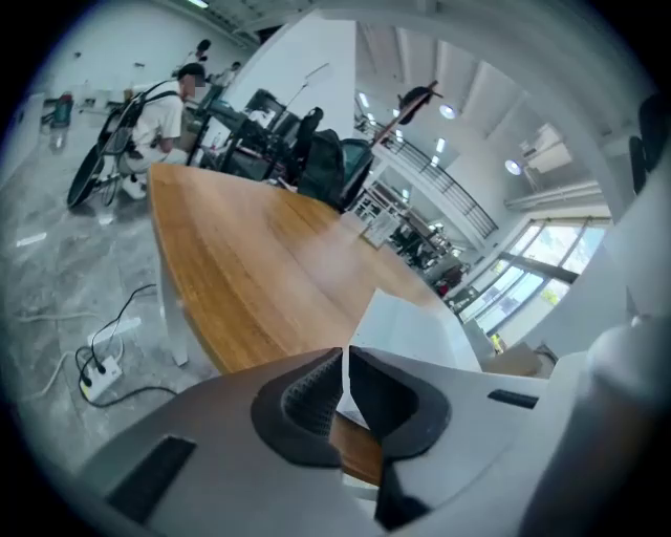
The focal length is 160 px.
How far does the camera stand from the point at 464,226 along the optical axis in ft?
14.870

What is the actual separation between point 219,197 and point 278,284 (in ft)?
0.550

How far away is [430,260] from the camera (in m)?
3.019

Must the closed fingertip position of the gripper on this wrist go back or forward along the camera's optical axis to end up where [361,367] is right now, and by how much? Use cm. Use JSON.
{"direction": "back", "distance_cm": 2.4}

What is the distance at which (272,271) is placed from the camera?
166 mm

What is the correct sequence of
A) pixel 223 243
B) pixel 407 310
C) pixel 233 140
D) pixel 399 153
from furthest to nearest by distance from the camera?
pixel 399 153
pixel 233 140
pixel 407 310
pixel 223 243

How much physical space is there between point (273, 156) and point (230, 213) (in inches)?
53.99

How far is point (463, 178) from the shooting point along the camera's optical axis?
4.135 m

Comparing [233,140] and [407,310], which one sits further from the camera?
[233,140]

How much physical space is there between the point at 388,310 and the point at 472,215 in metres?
6.318

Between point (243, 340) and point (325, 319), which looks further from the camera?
point (325, 319)

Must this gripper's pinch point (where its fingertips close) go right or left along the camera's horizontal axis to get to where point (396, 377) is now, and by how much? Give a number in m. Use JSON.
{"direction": "right", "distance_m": 0.018}

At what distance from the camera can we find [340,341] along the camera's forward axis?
0.161 m

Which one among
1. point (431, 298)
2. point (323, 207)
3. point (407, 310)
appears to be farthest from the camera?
point (431, 298)

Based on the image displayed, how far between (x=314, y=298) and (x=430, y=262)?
11.366ft

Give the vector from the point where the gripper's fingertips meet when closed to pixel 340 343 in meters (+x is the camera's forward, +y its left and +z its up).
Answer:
(0.049, 0.010, -0.026)

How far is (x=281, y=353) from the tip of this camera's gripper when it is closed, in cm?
5.8

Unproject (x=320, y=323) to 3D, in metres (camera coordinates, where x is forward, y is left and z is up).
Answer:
(0.158, 0.022, -0.057)

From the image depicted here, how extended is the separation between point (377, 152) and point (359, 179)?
590.0 cm

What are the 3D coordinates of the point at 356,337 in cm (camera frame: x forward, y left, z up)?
(18.1, -1.8, -8.2)

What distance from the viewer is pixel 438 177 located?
14.934 ft

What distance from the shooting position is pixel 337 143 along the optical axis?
56.4 cm

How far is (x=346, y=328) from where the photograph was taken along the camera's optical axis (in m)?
0.181

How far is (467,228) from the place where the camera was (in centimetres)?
450.7

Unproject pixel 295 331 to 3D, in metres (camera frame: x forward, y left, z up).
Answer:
(0.134, 0.042, -0.057)

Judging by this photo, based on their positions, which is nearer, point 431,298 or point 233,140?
point 431,298

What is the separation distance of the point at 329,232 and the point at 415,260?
10.442 feet
